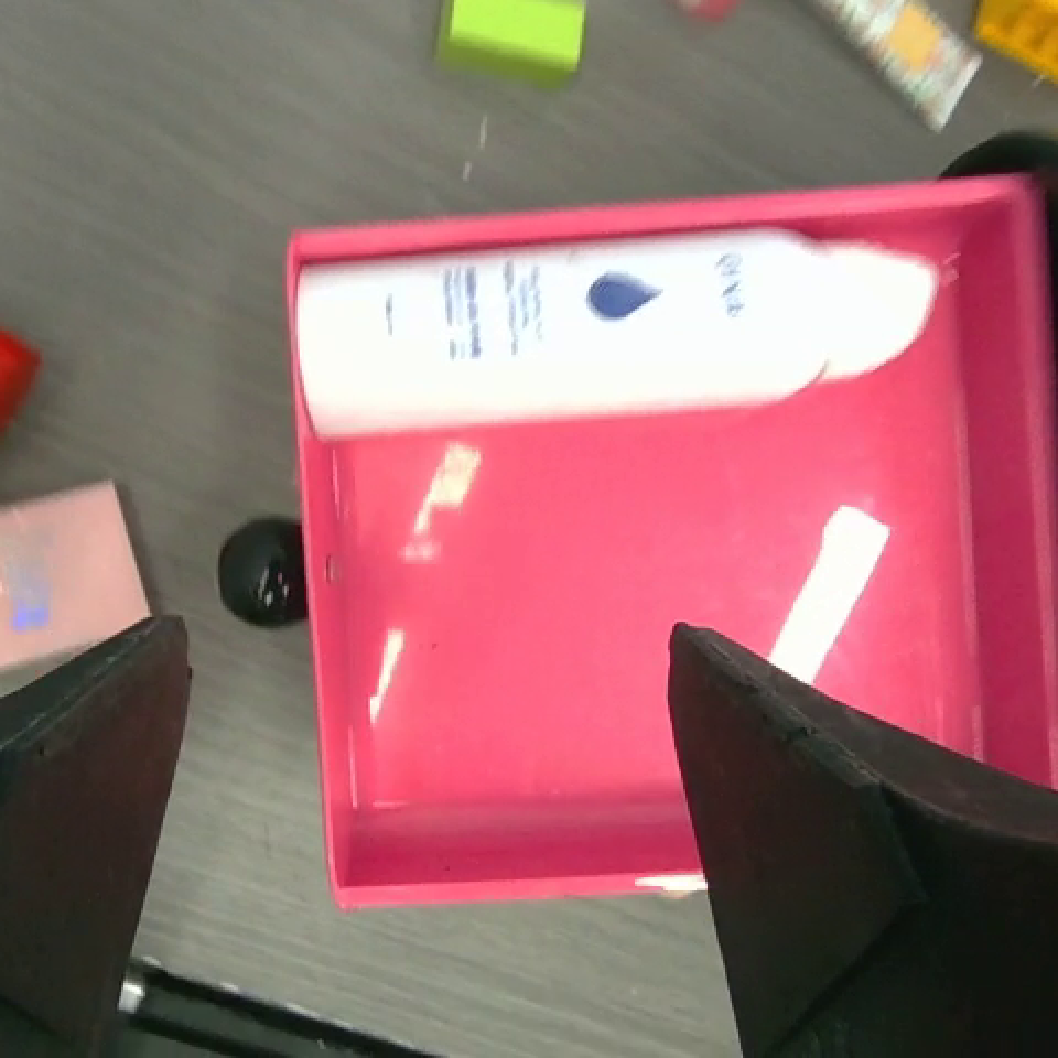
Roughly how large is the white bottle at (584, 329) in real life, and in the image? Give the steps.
True size ≈ 15.6 cm
Opposite edges: (298, 353), (931, 302)
Apparent size = √((931 - 298)² + (353 - 302)²) = 635 px
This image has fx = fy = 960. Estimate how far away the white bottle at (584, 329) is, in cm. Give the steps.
Distance = focal length × true size / apparent size = 960 × 15.6 / 635 = 23.6 cm
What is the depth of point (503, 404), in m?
0.23
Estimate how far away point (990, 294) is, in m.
0.24
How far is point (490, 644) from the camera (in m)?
0.26
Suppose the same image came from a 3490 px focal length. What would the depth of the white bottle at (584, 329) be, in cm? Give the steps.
Distance = focal length × true size / apparent size = 3490 × 15.6 / 635 = 85.7 cm
